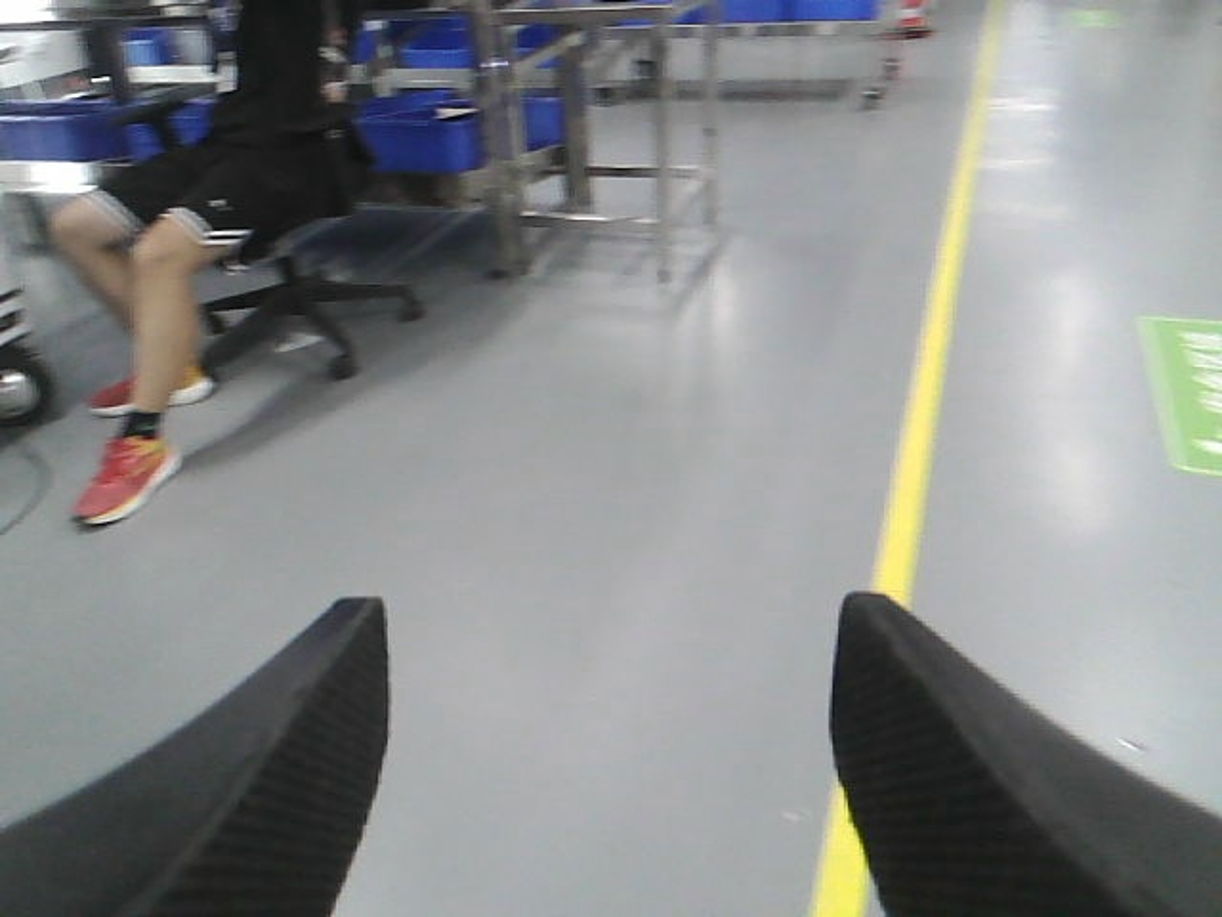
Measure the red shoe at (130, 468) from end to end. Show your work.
Real size ≈ 21.8 cm
Edge pixels: (79, 520), (159, 440)
Apparent size = √((159 − 79)² + (520 − 440)²) = 113 px
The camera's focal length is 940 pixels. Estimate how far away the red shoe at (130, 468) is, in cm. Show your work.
Distance = focal length × real size / apparent size = 940 × 21.8 / 113 = 181.3 cm
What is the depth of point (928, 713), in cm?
9.0
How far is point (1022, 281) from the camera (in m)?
2.79
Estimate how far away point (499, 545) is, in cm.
169.8
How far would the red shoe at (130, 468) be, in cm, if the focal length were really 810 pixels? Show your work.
Distance = focal length × real size / apparent size = 810 × 21.8 / 113 = 156.3 cm
